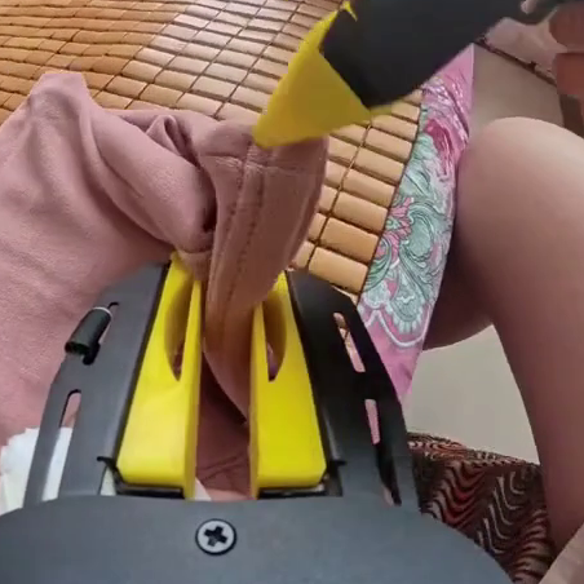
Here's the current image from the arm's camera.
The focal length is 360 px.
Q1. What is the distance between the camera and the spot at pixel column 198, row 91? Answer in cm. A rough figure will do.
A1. 26 cm

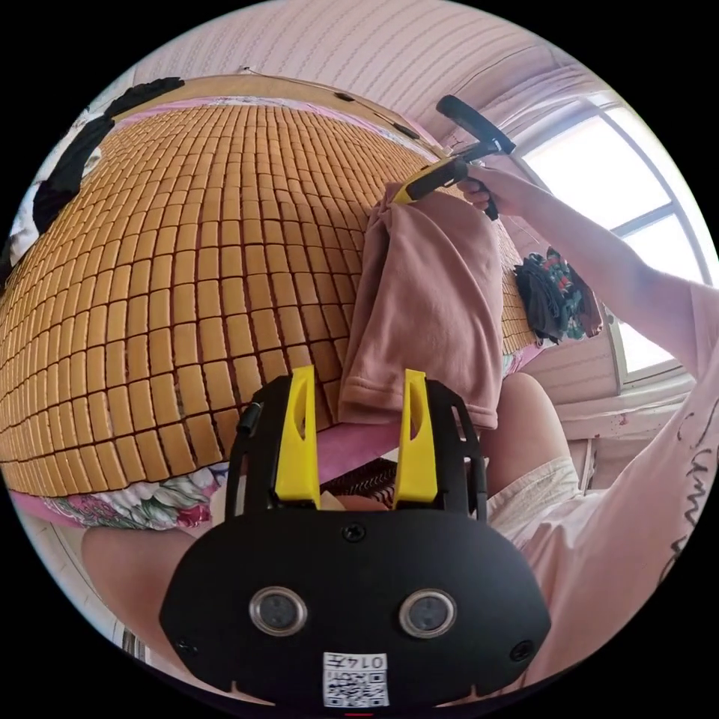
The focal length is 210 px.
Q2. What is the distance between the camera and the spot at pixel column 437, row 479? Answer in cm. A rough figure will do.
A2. 6 cm

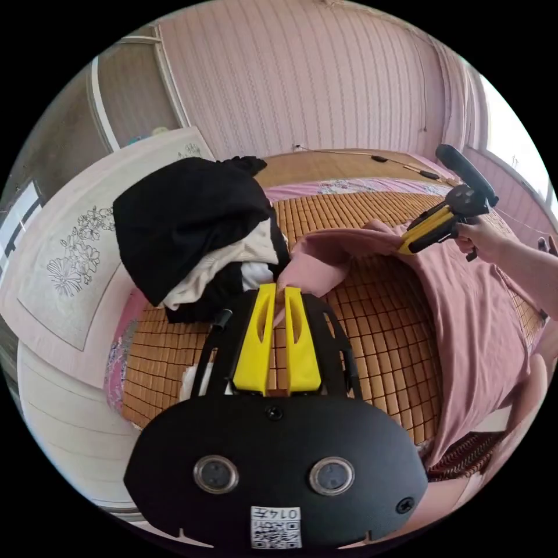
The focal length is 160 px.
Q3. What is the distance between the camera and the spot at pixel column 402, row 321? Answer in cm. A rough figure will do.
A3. 26 cm

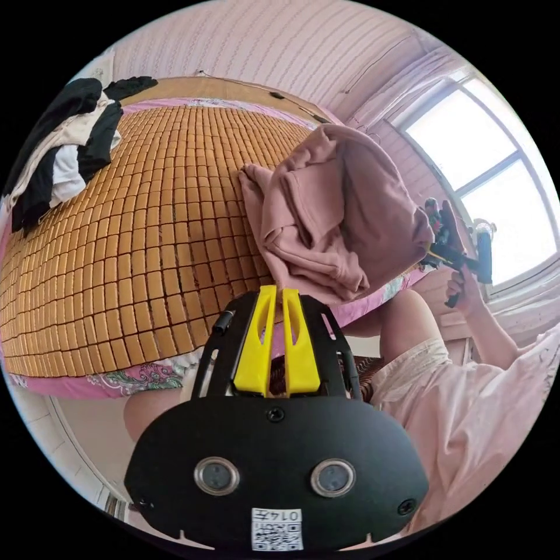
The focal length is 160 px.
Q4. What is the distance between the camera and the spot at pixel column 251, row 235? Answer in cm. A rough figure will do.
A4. 27 cm

